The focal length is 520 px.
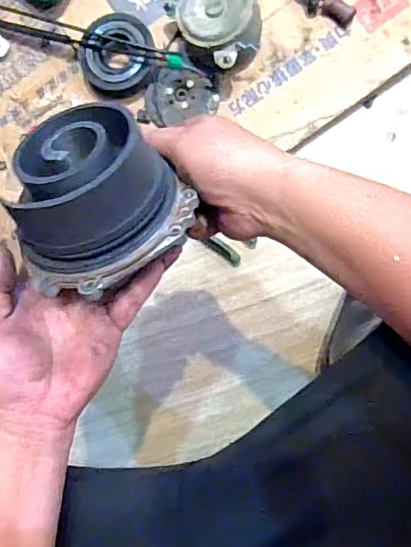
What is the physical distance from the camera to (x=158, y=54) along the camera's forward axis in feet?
2.381

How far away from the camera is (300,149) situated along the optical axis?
28.61 inches

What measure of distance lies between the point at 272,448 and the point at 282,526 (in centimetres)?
5.0

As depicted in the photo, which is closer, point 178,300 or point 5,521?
point 5,521

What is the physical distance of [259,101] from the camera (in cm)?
73.6

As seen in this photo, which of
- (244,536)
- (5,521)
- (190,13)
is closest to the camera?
(5,521)

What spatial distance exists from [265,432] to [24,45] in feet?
2.196

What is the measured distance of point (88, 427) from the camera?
2.405ft

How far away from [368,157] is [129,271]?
51.0 cm

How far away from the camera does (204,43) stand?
683 mm

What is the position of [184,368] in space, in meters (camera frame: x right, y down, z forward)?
(-0.032, 0.138, 0.756)

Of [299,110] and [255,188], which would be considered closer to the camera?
[255,188]

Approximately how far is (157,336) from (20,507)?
437 mm

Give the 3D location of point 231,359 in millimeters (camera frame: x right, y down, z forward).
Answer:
(35, 124, 754)

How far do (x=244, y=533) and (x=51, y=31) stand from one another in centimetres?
70.4

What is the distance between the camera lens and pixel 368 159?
732 millimetres

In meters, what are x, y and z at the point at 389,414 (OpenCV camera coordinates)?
(0.120, 0.093, 0.354)

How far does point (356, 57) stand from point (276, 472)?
22.78 inches

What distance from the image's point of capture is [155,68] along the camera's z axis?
727 millimetres

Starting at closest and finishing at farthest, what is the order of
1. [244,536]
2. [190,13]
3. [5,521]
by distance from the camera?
[5,521] < [244,536] < [190,13]

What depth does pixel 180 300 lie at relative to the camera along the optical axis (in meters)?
0.741

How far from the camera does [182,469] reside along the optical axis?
371mm

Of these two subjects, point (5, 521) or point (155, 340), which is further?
point (155, 340)
